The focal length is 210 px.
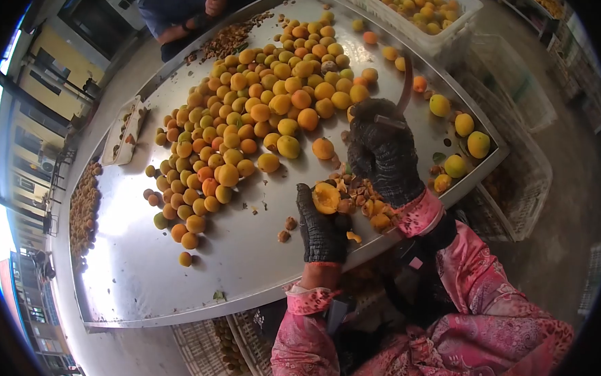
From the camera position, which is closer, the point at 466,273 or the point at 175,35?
the point at 466,273

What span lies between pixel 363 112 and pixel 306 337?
1.043 feet

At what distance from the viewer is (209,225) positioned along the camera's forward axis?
47.6 cm

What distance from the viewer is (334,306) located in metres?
0.255

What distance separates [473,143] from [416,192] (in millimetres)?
237

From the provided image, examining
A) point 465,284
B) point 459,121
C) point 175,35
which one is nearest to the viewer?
point 465,284

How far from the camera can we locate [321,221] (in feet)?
0.977

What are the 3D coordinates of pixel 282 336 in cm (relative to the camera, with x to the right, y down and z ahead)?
(-2.8, 23.7, 27.2)

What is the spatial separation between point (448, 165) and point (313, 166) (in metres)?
0.295

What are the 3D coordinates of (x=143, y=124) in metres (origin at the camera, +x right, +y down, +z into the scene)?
(-0.675, -0.263, 0.683)

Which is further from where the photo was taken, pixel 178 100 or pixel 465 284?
pixel 178 100

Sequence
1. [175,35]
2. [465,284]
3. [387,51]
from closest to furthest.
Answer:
[465,284] → [387,51] → [175,35]

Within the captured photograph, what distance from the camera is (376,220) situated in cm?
34.5

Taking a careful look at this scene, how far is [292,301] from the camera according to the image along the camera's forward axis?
27.9 centimetres

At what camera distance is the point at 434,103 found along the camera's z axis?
13.87 inches

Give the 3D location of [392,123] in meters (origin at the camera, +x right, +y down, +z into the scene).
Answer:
(0.096, -0.066, 0.196)

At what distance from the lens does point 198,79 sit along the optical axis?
636 millimetres

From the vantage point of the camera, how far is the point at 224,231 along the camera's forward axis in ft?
1.483

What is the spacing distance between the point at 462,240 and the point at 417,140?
0.232 metres

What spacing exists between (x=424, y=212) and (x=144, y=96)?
1132 millimetres

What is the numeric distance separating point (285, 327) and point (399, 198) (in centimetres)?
25.8

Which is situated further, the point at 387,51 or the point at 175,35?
the point at 175,35

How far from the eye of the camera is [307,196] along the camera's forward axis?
0.308 meters
